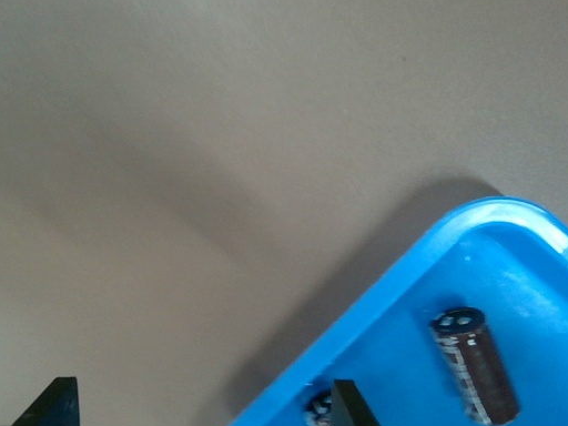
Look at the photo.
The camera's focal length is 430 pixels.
the dark brown capacitor at 462,332 left/right of gripper = Right.
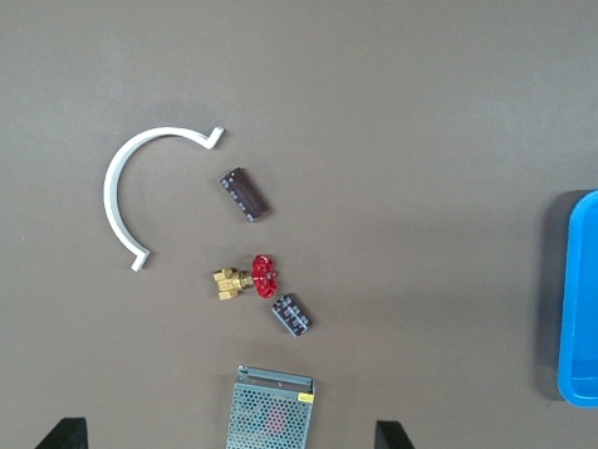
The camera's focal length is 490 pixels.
the white curved clip at 209,141 left/right of gripper = Left.
